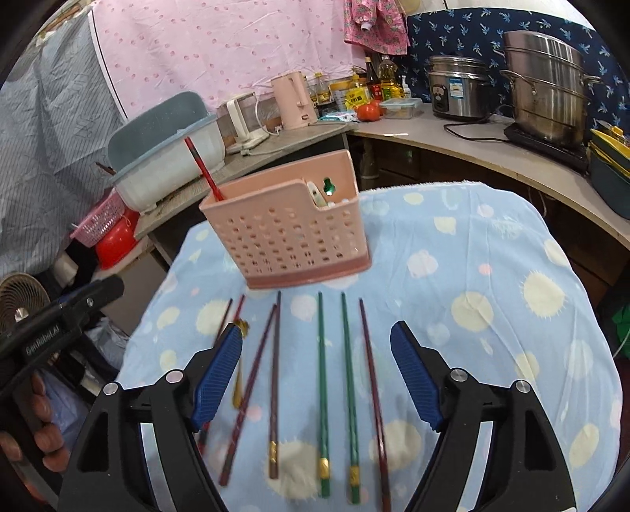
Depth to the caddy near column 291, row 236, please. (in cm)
Around 28.3 cm.
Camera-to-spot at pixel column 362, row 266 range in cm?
It's 32.1 cm away.
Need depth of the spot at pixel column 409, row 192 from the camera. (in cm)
Maybe 40.4 cm.
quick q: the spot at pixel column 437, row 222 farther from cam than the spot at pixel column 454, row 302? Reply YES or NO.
YES
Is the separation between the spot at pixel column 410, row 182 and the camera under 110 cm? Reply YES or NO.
YES
